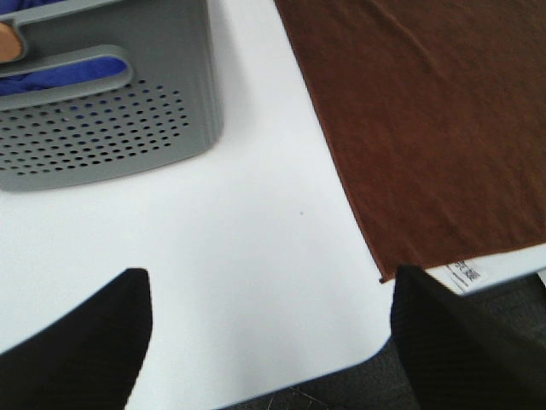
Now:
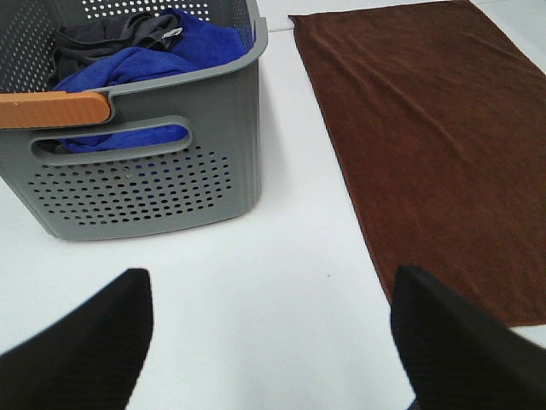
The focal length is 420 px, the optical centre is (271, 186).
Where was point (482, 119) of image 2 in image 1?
[459, 28]
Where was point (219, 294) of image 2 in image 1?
[185, 240]
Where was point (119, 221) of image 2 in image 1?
[63, 169]
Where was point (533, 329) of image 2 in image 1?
[506, 255]
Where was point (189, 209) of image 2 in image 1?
[144, 151]
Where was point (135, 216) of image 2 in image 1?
[81, 162]
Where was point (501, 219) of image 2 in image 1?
[476, 140]
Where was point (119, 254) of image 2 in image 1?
[71, 204]
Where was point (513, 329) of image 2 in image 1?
[485, 258]
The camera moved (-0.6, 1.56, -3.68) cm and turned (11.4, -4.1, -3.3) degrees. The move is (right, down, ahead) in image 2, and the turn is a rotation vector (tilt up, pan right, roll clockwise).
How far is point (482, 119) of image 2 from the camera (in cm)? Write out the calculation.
Same point in image 1: (459, 28)
Lens distortion: small
Corrected for the turn = (459, 28) rotated by (-11.4, 4.1, 3.3) degrees = (492, 126)
Shift in x = 492 − 482 = 10 px
Pixels from centre = 492 − 271 = 221 px
Depth = (focal length × move right − pixels from centre × move ahead) ÷ shift = (420 × (-0.6) − 221 × (-3.68)) ÷ 10 = (-252 − (-813.28)) ÷ 10 = 561.28 ÷ 10 = 56.1 cm
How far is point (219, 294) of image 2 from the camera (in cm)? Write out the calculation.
Same point in image 1: (185, 240)
Lens distortion: small
Corrected for the turn = (185, 240) rotated by (-11.4, 4.1, 3.3) degrees = (207, 323)
Shift in y = 323 − 294 = 29 px
Pixels from centre = 323 − 186 = 137 px
Depth = (focal length × move down − pixels from centre × move ahead) ÷ shift = (420 × 1.56 − 137 × (-3.68)) ÷ 29 = (655.2 − (-504.16)) ÷ 29 = 1159.36 ÷ 29 = 40.0 cm
